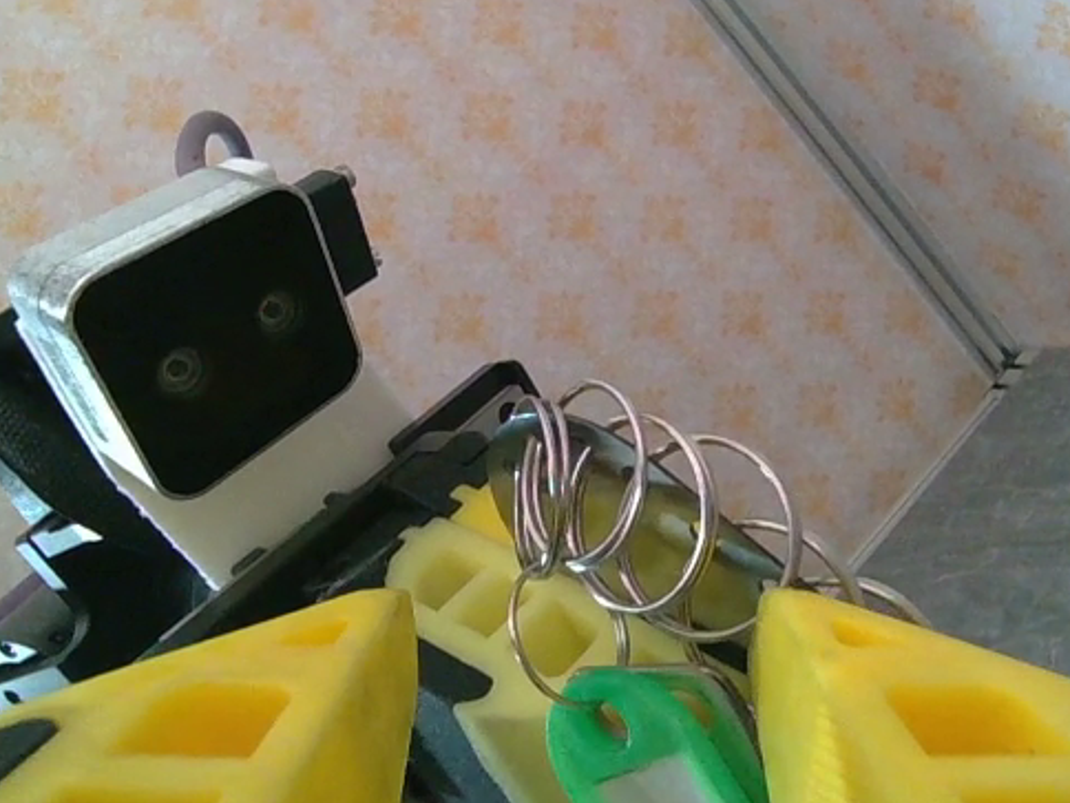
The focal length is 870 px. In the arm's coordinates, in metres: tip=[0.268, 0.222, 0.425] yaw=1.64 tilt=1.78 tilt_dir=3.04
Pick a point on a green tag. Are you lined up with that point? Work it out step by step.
Green tag: pixel (653, 764)
Where the gripper would land if it went straight down: (678, 728)
Error right in the image ~ -0.006 m
Error up in the image ~ 0.002 m
Image right, in the arm's axes = (cos(yaw), sin(yaw)) = (cos(1.64), sin(1.64)) = (-0.069, 0.998)
Image up, in the arm's axes = (-sin(yaw), cos(yaw)) = (-0.998, -0.069)
Move = error right * image right + error up * image up = -0.006 * (-0.069, 0.998) + 0.002 * (-0.998, -0.069) = (-0.002, -0.006) m
Goal = tip + move = (0.268, 0.222) + (-0.002, -0.006) = (0.266, 0.216) m
Length of the move = sqrt((-0.002)**2 + (-0.006)**2) = 0.006 m
Lined up (within 0.02 m)? 0.006 < 0.02, so yes
